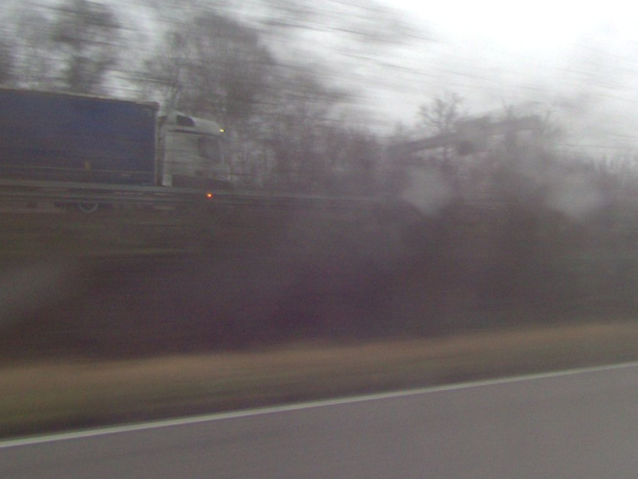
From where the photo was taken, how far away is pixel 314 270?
11.3 metres

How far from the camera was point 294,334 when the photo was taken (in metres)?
10.5

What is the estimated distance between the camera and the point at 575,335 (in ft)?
27.8

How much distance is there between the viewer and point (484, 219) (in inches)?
526

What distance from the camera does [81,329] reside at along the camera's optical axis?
401 inches

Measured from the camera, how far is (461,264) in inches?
498

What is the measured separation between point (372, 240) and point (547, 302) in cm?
432

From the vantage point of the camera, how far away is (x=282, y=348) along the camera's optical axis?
859 centimetres

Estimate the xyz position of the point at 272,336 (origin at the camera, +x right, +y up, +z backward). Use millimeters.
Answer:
(-719, -1474, -10710)

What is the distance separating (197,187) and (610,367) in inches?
333

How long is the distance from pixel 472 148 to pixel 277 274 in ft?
16.6

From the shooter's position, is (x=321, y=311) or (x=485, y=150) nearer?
(x=321, y=311)

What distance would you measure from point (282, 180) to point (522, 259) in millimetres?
5120

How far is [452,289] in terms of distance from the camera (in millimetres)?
12331

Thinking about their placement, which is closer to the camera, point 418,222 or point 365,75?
point 418,222

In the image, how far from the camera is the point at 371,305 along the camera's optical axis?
42.5ft

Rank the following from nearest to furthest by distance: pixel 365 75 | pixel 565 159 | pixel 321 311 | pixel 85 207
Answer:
pixel 85 207 → pixel 321 311 → pixel 365 75 → pixel 565 159

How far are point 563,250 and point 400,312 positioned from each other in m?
4.46

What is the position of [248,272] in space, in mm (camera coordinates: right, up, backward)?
(-1301, -591, -12682)

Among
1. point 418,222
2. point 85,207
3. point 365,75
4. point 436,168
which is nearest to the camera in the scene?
point 85,207

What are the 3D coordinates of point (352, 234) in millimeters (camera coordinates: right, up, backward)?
(603, 85, -11738)

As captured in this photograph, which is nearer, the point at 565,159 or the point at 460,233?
the point at 460,233

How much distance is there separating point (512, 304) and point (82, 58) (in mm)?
10136
